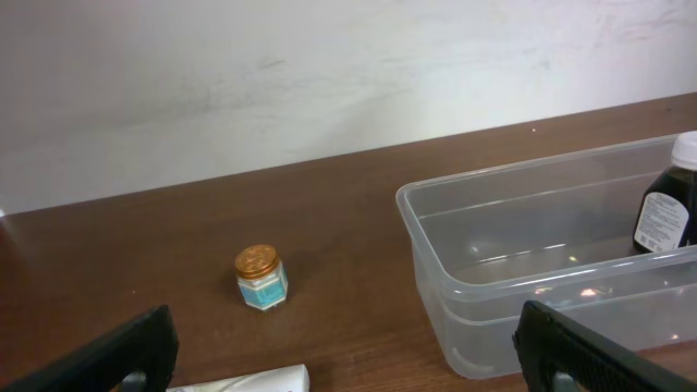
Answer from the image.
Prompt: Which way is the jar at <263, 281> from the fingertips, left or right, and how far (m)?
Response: Roughly 0.077 m to the left for the jar at <263, 281>.

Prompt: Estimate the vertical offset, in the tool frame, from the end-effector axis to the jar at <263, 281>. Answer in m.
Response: The up/down offset of the jar at <263, 281> from the tool axis, in the gripper's own frame, is 0.134 m down.

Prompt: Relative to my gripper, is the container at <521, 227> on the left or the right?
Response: Right, I think.

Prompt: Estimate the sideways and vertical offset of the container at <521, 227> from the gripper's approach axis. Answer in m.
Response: The alignment correction needed for the container at <521, 227> in the gripper's frame is 0.162 m to the right and 0.100 m down.

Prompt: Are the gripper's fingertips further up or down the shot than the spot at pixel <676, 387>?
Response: In the shot, the gripper's fingertips appear further up.

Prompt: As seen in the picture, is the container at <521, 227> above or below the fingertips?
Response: In the picture, the container at <521, 227> is above the fingertips.

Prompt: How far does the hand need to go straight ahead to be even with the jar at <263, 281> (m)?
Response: 0.179 m along the approach axis.

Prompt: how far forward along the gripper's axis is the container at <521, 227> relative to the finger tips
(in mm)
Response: Around 217 mm forward.

